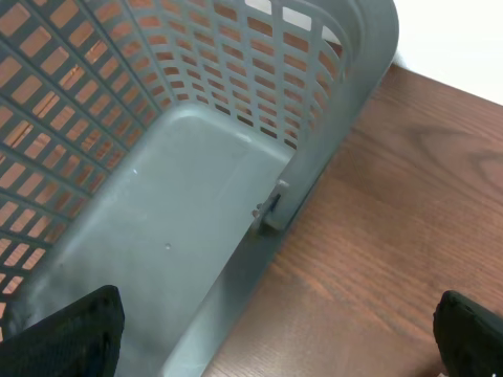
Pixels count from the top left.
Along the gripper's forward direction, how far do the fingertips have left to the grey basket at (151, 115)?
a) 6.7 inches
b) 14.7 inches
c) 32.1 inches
b)
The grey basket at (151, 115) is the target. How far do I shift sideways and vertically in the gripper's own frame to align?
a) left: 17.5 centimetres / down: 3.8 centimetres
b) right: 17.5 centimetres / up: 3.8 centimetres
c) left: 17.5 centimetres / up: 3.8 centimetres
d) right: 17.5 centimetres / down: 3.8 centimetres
a)
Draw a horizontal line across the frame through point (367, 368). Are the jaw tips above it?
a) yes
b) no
a)
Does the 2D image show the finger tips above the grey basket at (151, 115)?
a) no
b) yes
a)
